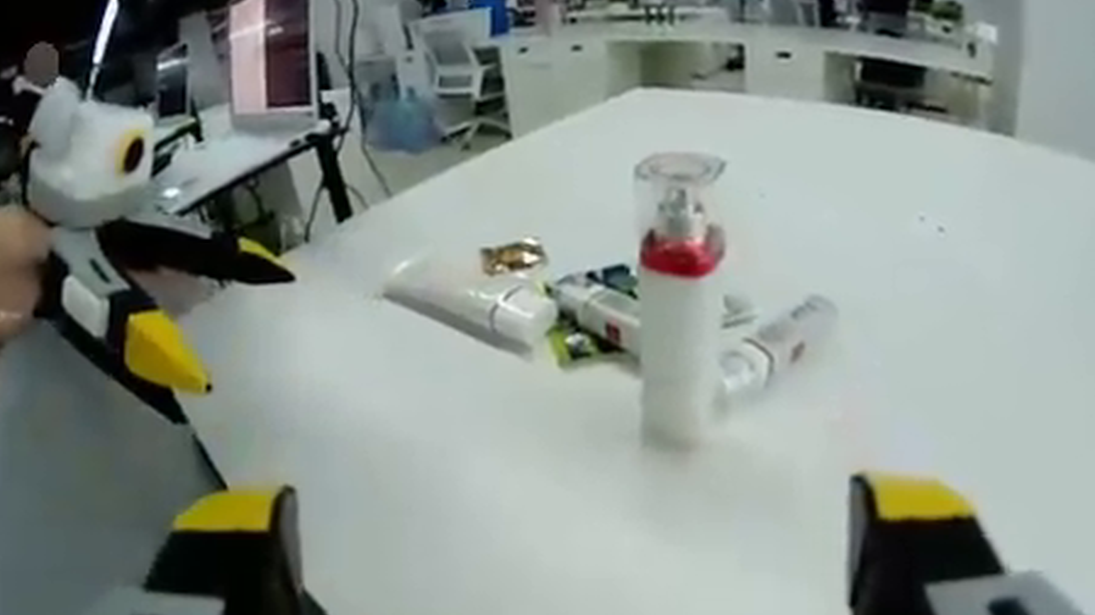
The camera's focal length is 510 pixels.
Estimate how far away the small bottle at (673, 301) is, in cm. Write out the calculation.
Actual size ≈ 4.0 cm
Endpoints: (641, 302), (721, 300)
Apparent size = √((721 - 641)² + (302 - 300)²) = 80 px
Distance from the camera = focal length · actual size / apparent size = 510 · 4.0 / 80 = 25.5 cm
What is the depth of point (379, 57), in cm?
373.9
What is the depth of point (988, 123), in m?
2.01
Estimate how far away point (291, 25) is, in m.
0.59
